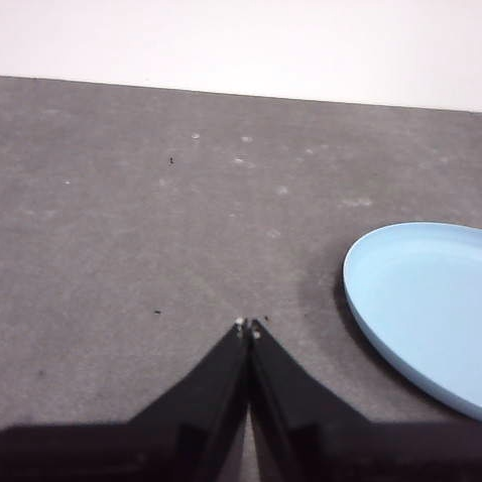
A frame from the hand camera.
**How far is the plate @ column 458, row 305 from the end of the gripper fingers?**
26.1 centimeters.

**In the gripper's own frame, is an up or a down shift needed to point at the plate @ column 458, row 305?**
Down.

